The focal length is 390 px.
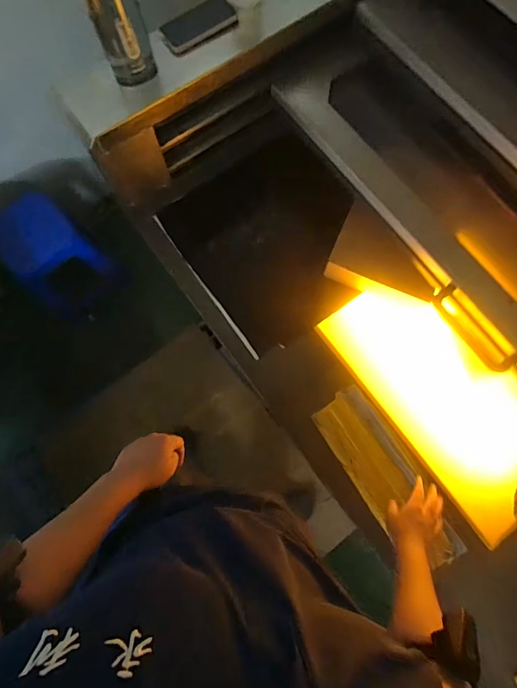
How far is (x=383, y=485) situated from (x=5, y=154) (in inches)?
72.17

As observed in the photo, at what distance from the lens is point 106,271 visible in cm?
171.4

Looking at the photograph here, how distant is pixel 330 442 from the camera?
875 mm

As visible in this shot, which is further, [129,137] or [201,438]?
[201,438]

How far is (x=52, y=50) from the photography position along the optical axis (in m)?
1.465

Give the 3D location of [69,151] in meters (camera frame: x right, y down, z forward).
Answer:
(-0.811, -0.827, 1.658)

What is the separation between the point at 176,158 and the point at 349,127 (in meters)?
0.427

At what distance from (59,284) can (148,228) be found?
0.815 meters

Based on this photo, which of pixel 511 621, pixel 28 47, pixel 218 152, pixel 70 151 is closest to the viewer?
pixel 511 621

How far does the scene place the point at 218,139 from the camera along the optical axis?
985mm

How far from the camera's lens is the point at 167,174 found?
0.981 metres

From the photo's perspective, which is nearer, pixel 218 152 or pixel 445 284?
pixel 445 284

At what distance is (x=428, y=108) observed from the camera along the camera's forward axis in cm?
86.2

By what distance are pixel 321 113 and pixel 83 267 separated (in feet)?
3.962

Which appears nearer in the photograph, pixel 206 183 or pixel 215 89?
pixel 215 89

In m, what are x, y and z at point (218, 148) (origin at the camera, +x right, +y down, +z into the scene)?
(-0.104, -0.505, 0.997)

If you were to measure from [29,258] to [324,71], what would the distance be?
4.503 feet

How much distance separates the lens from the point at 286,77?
90.7cm

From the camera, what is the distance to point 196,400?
177.0 centimetres

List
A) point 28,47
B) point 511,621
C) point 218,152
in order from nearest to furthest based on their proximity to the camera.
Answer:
point 511,621 → point 218,152 → point 28,47

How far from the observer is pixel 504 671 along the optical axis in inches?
30.50

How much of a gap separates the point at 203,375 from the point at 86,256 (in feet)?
2.367

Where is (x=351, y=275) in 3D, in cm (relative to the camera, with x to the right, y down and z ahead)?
(23.6, -17.3, 97.6)
